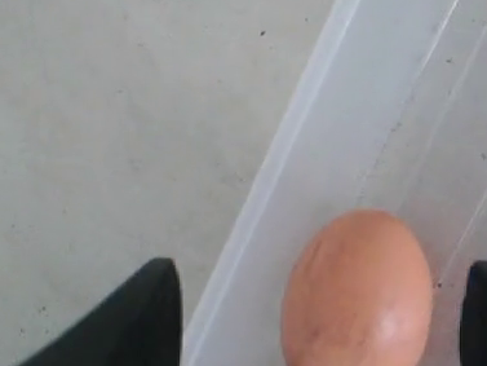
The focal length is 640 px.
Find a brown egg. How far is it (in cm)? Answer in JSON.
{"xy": [358, 300], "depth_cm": 17.0}
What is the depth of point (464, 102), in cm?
20.0
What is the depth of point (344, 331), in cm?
16.9
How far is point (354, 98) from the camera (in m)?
0.218
